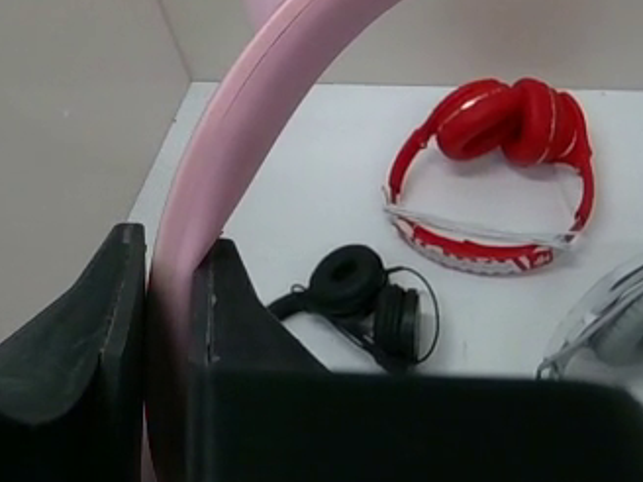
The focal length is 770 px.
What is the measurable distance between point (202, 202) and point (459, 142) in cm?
64.8

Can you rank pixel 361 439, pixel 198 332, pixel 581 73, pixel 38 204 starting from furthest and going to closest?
1. pixel 581 73
2. pixel 38 204
3. pixel 198 332
4. pixel 361 439

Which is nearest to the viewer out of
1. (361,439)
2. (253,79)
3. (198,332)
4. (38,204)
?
(361,439)

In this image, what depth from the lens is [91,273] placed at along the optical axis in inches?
4.41

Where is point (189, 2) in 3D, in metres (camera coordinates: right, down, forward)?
(-0.149, -0.270, 0.842)

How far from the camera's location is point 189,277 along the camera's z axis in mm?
117

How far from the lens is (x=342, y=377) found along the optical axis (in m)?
0.04

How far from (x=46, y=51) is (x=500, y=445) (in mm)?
695

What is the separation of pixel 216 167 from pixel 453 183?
68.1cm

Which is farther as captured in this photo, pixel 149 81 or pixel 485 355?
pixel 149 81

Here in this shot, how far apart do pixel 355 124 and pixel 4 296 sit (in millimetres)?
415

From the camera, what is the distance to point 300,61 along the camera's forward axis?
0.12m

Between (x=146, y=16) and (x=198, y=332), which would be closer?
(x=198, y=332)

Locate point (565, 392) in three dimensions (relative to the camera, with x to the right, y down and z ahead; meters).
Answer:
(0.011, 0.007, 0.037)

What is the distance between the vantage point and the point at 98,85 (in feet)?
2.45

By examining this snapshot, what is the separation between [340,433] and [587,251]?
720mm

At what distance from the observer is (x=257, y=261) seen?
76.7 cm

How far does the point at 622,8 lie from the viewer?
28.94 inches

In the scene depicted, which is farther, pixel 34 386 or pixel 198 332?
pixel 198 332

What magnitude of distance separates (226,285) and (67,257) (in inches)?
25.64

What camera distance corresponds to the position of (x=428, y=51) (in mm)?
829

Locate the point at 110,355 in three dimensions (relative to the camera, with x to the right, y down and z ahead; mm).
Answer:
(-23, 13, 85)

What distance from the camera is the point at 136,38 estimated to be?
0.81 m
